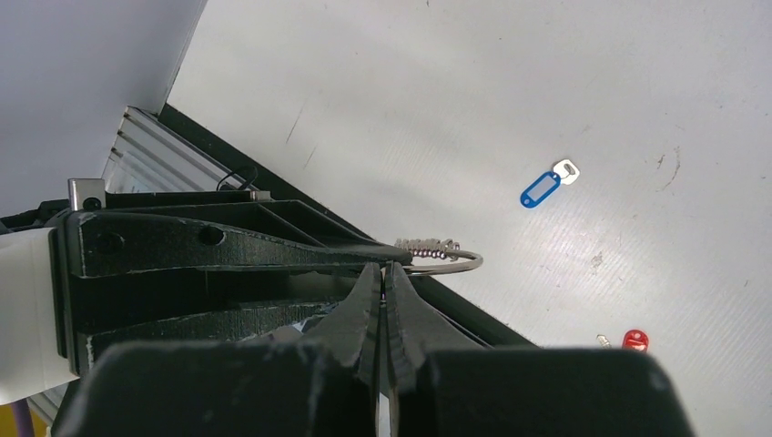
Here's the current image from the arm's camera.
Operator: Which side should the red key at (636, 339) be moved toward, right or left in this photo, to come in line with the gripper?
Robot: Left.
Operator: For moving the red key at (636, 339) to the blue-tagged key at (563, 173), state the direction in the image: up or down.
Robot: Up.
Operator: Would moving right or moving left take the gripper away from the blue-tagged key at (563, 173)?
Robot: Left.
